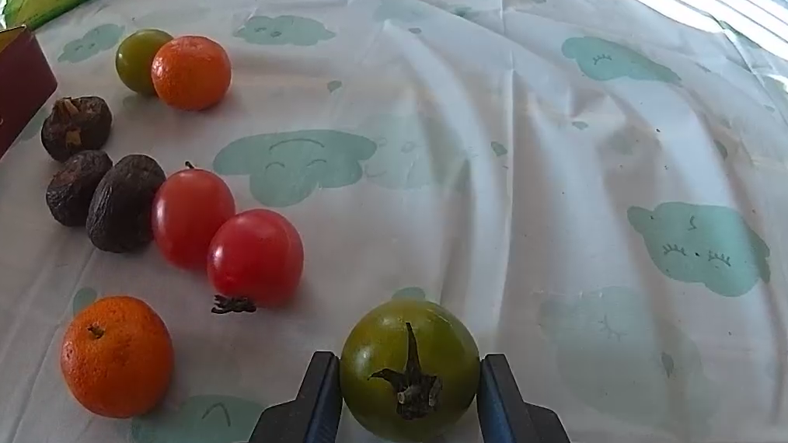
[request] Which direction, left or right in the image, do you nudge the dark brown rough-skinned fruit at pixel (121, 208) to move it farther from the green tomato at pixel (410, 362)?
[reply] Left
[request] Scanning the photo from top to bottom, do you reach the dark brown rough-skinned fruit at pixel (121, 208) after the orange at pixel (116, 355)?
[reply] No
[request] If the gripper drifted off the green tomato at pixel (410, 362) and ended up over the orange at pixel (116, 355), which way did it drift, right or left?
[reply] Left
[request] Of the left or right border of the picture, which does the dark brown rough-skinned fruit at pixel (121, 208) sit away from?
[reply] Right
